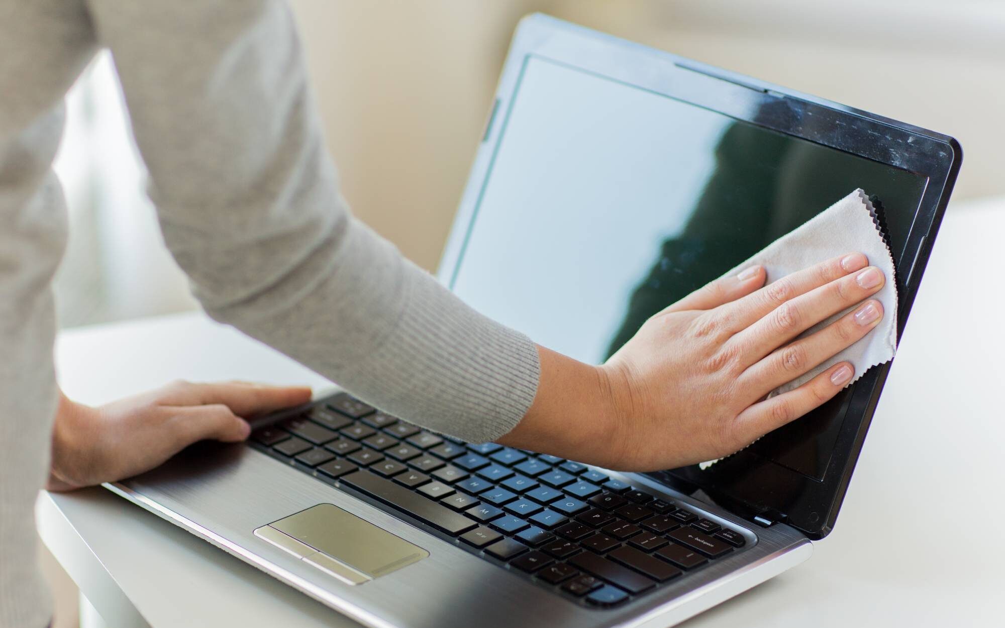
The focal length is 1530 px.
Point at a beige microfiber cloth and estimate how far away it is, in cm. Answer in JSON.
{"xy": [829, 244], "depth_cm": 83.2}
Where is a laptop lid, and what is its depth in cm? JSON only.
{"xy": [676, 220], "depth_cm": 92.0}
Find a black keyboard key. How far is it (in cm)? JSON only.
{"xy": [409, 502], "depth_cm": 81.8}
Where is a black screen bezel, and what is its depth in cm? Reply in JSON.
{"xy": [785, 119], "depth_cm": 87.6}
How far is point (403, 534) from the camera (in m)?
0.787
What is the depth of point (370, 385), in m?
0.711
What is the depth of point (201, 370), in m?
1.077
